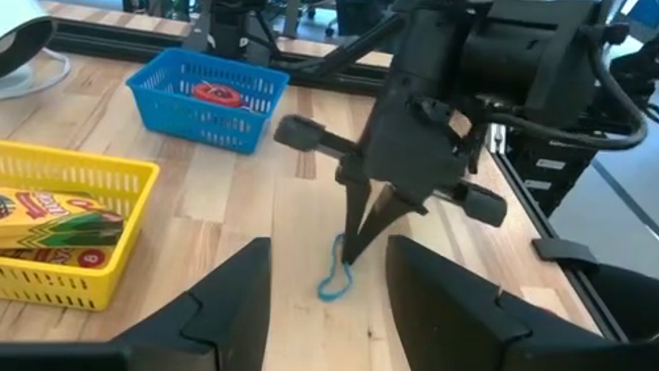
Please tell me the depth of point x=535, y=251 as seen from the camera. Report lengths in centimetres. Maybe 43.5 centimetres.
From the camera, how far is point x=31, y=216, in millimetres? Maybe 252 millimetres.
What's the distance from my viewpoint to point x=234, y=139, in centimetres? Depth: 44.9 centimetres.
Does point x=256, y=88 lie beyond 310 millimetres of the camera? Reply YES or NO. YES
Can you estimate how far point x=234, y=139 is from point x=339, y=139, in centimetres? Roughly 15.3 centimetres.
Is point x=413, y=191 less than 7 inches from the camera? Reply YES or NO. NO
